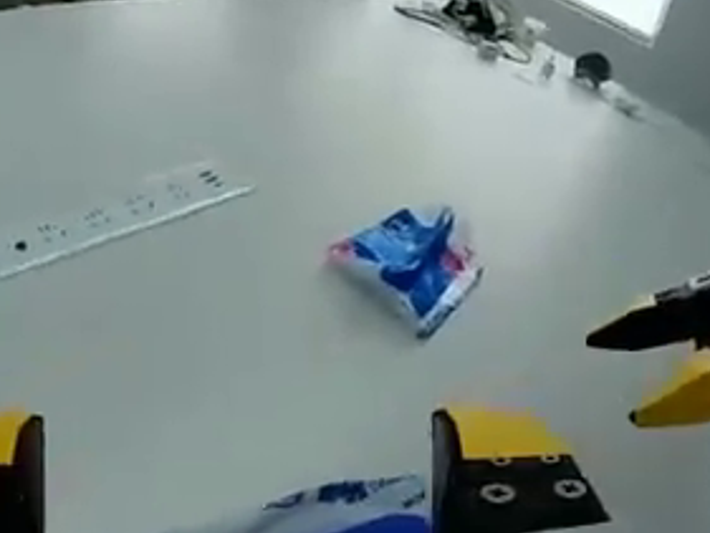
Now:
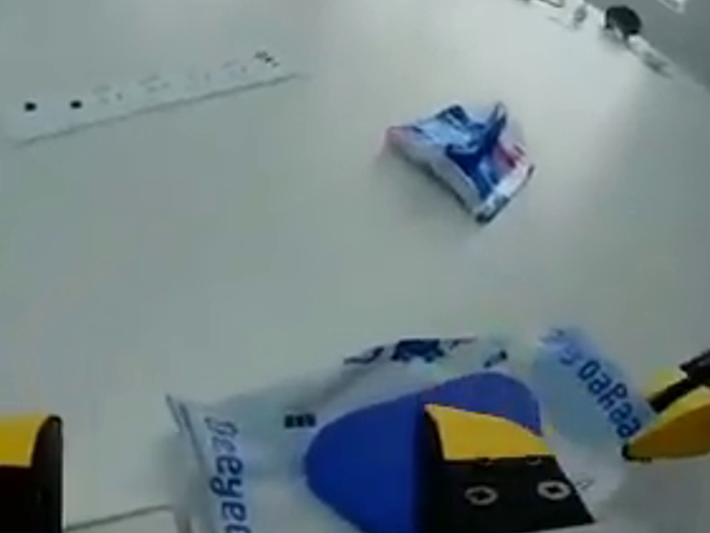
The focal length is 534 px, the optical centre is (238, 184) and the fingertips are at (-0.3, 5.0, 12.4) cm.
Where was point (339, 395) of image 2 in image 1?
out of view
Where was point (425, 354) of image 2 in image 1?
[348, 496]
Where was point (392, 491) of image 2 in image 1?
out of view
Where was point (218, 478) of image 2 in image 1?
out of view
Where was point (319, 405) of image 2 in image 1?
out of view
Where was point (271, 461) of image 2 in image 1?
out of view
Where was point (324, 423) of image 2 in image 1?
out of view
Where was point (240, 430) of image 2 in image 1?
out of view
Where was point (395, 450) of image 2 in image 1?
out of view
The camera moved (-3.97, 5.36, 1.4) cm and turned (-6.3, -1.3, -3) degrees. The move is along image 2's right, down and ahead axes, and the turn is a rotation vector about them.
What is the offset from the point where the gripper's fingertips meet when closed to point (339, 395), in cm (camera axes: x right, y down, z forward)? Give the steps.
Match in image 1: out of view, so can't triangulate
Depth ≈ 22.9 cm
Right of the camera ≈ 4.7 cm
Down from the camera ≈ 9.7 cm
From the fingertips = (right, down, depth) - fingertips = (4.7, 9.7, 22.9) - (-0.3, 5.0, 12.4) = (5.0, 4.7, 10.5) cm
Would the fingertips close on that exact spot? no
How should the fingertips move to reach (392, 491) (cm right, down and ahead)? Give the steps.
Match in image 1: out of view, so can't triangulate
Depth ≈ 18.0 cm
Right of the camera ≈ 6.1 cm
Down from the camera ≈ 12.2 cm
From the fingertips = (right, down, depth) - fingertips = (6.1, 12.2, 18.0) - (-0.3, 5.0, 12.4) = (6.4, 7.2, 5.6) cm
Would the fingertips close on that exact spot? no
